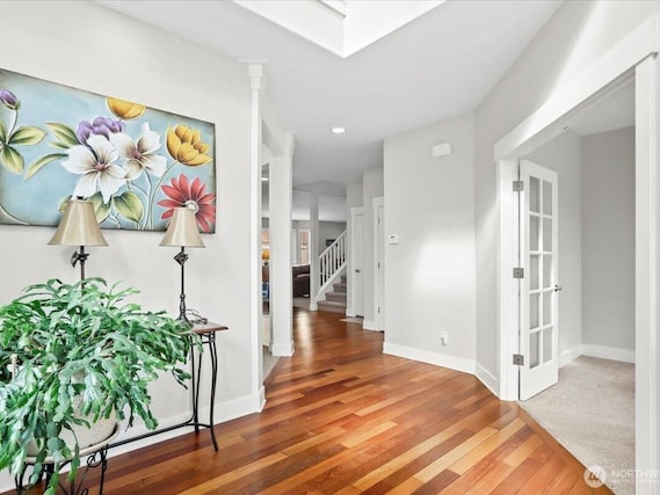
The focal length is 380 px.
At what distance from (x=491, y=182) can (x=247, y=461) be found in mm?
2893

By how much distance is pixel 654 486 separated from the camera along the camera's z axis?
4.95 feet

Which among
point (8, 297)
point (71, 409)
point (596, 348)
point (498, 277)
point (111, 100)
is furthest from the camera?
point (596, 348)

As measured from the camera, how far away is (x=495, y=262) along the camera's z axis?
3337 mm

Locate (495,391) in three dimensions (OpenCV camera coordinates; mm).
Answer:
(1409, 1224, 3284)

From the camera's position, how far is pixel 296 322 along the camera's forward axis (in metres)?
6.88

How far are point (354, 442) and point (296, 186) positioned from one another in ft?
20.5

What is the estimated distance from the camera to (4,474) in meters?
1.86

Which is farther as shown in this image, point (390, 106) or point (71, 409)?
point (390, 106)

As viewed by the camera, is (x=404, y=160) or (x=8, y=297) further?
(x=404, y=160)

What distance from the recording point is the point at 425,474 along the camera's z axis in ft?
6.92

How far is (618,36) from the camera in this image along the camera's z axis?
172cm

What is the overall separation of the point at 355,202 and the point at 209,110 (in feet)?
15.9

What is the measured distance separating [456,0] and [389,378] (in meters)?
3.10

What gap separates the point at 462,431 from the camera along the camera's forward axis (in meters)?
2.61

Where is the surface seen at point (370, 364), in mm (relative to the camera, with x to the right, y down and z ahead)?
(444, 1289, 4229)

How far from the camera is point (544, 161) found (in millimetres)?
3995

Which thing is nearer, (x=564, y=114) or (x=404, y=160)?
(x=564, y=114)

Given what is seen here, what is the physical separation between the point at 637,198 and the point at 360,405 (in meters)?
2.31

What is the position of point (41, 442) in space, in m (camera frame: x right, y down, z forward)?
(-0.87, 0.59, 1.14)

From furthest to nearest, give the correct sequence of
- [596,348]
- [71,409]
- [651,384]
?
[596,348] > [651,384] > [71,409]

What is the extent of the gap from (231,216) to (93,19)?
1.41 m

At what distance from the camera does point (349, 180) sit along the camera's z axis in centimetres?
724
